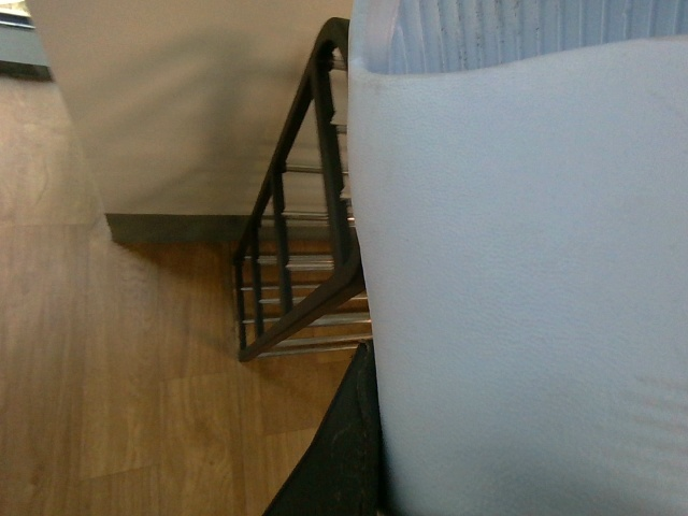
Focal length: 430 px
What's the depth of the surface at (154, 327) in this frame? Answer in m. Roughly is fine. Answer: 0.65m
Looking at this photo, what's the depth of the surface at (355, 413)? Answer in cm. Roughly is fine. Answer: 7cm
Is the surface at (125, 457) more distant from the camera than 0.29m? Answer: yes
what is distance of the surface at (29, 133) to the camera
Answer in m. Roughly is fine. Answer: 0.69m
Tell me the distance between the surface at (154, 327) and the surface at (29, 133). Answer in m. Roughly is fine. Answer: 0.38m
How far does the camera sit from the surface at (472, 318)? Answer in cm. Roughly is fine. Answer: 7cm
